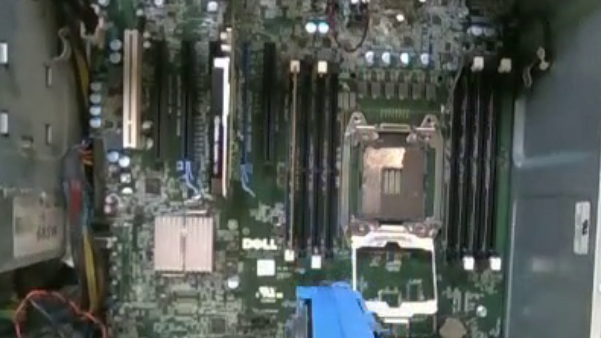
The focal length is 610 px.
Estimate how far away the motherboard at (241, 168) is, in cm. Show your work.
Actual size: about 31.3 cm
Endpoints: (96, 168), (507, 168)
Size in the image = 507 - 96 = 411 px
Depth = focal length * actual size / size in the image = 610 * 31.3 / 411 = 46.5 cm
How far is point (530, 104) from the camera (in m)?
0.45
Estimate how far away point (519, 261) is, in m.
0.46
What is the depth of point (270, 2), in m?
0.46
